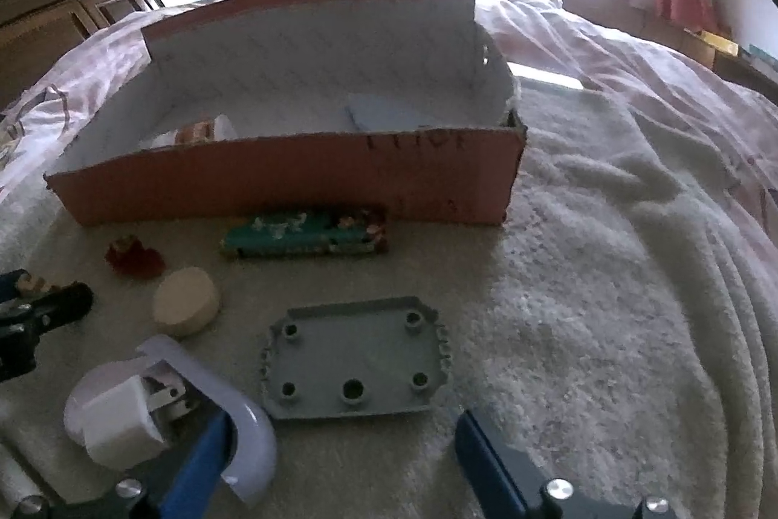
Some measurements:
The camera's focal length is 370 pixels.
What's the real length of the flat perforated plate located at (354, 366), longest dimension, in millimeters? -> Around 69 mm, longest side.
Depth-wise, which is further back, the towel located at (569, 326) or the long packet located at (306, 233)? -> The long packet is further.
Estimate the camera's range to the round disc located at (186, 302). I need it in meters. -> Maybe 0.145 m.
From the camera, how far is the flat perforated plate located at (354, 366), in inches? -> Looks like 5.2 in.
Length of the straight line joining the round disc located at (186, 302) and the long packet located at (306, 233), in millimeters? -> About 59 mm.
